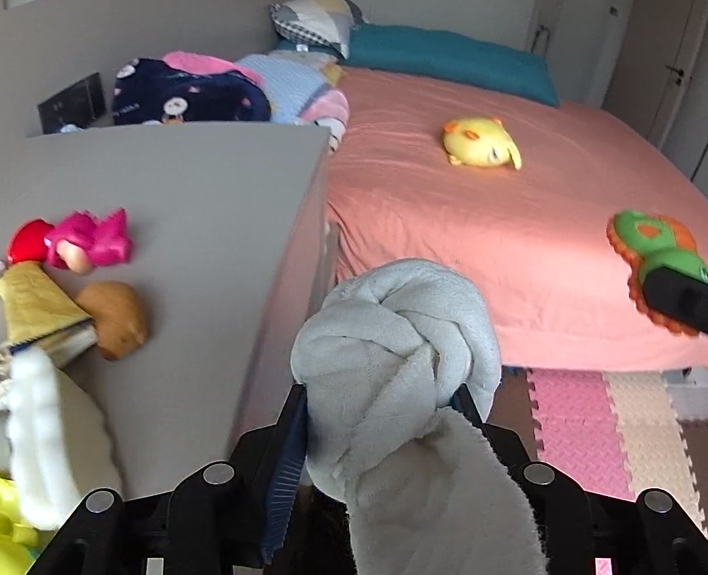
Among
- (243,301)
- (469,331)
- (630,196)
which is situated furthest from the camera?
(630,196)

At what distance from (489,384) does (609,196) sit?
47.27 inches

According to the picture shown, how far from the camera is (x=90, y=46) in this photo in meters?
0.534

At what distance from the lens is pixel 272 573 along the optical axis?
680 mm

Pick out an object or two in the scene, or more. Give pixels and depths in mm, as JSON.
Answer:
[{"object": "green-and-orange toy", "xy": [650, 238], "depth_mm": 144}, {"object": "pink-haired doll", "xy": [75, 248], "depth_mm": 220}, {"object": "knotted grey cloth", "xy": [401, 348], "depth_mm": 103}, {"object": "yellow chick plush", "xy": [480, 143], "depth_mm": 983}, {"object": "pink-sheeted bed", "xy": [511, 229], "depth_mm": 847}]

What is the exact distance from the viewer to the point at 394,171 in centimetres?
95.1

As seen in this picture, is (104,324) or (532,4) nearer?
(104,324)

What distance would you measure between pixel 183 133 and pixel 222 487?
0.442 metres

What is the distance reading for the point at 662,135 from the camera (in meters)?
2.006

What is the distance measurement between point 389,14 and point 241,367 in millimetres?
2974

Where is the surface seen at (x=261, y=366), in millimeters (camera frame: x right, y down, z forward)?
(-53, 44, 225)

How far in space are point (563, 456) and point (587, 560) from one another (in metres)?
1.081

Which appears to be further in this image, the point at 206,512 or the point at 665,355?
the point at 665,355

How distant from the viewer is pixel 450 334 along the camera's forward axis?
4.07 inches

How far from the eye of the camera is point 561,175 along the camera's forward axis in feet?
3.512

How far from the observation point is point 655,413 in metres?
1.002

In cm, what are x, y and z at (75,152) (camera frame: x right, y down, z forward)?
(-33.9, -16.7, 38.9)

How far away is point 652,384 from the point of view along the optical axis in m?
1.089
